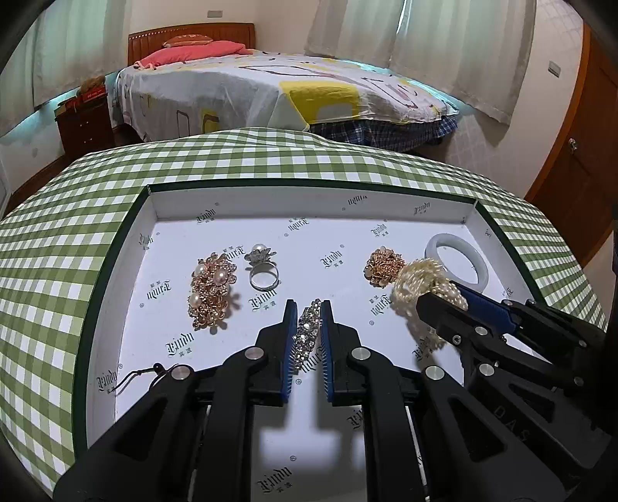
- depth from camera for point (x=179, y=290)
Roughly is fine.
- 14 centimetres.
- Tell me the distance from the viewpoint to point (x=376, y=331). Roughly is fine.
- 14 centimetres.
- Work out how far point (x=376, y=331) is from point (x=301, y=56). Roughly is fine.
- 206 centimetres.
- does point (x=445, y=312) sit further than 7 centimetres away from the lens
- Yes.
